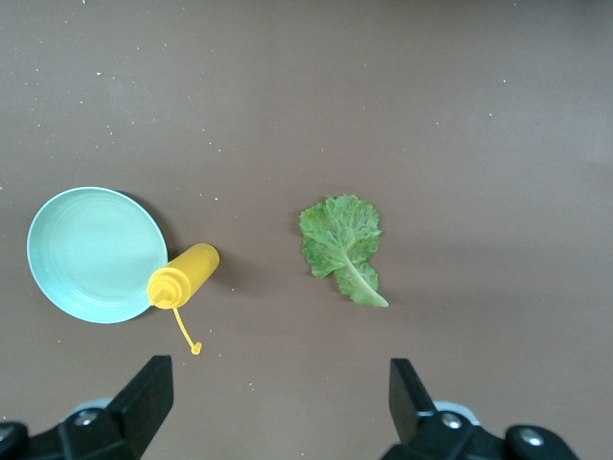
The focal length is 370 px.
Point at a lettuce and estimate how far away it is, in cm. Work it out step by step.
Pixel: (339, 227)
Edge pixels: (337, 196), (347, 294)
Span in pixels = sqrt((347 - 337)**2 + (294 - 196)**2) = 99 px
True span ~ 14.0 cm
Distance = focal length * true span / span in pixels = 370 * 14.0 / 99 = 52.3 cm
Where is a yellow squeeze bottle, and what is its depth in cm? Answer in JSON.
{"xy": [177, 280], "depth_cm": 39.6}
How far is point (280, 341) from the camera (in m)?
0.566
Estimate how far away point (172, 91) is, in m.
0.497
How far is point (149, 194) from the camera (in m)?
0.524
